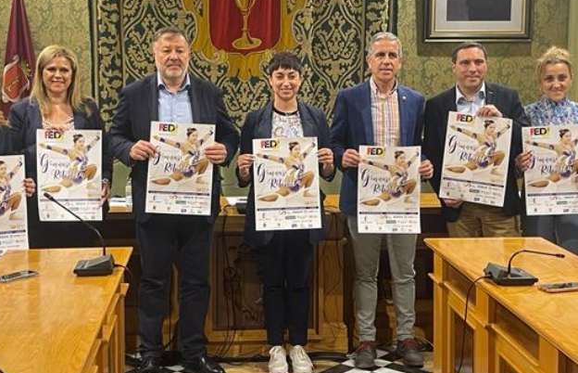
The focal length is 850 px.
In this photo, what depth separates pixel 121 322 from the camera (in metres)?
3.32

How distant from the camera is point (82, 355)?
6.86 ft

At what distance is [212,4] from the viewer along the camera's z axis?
17.9 ft

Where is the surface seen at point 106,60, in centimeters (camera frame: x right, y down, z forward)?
(-116, -80, 532)

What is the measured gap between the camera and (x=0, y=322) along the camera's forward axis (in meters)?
2.38

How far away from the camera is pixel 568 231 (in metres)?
4.17

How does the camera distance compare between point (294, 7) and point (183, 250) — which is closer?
point (183, 250)

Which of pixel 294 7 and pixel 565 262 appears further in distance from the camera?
pixel 294 7

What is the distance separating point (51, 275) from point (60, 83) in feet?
3.82

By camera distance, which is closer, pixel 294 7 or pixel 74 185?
pixel 74 185

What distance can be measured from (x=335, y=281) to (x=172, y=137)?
140cm

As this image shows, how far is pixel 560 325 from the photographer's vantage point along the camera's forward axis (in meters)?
2.38

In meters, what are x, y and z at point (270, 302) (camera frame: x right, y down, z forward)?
(-0.09, 0.60, 4.36)

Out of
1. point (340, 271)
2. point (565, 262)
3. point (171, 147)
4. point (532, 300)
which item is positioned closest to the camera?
point (532, 300)

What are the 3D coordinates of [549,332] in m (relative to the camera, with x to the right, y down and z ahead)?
(0.70, 0.39, 2.32)

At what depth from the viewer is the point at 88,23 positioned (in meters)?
5.61

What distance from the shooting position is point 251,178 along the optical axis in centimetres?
415

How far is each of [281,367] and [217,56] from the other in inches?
86.0

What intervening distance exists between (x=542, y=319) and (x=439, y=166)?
6.32ft

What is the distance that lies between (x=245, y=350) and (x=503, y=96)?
1.92 m

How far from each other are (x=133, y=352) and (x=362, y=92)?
6.38 ft

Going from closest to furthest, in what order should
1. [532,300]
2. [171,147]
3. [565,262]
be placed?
[532,300], [565,262], [171,147]

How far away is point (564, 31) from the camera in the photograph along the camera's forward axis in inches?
237
